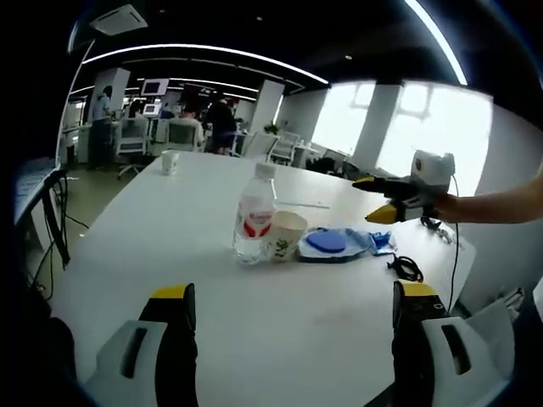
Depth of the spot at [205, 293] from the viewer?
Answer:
Depth: 0.220 meters.
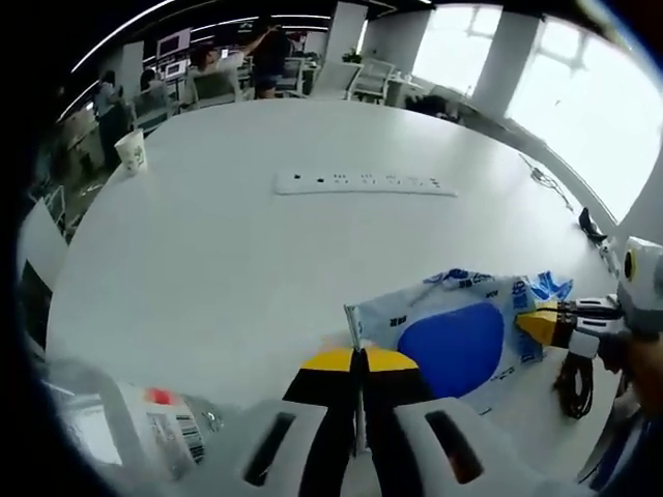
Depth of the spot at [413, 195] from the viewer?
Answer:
Depth: 0.311 meters.
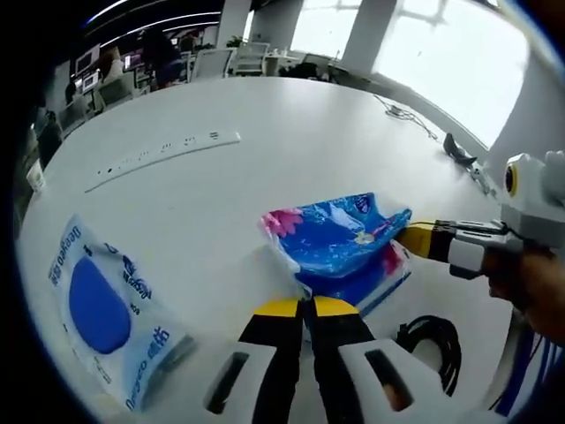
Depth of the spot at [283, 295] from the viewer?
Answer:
Depth: 0.141 meters.
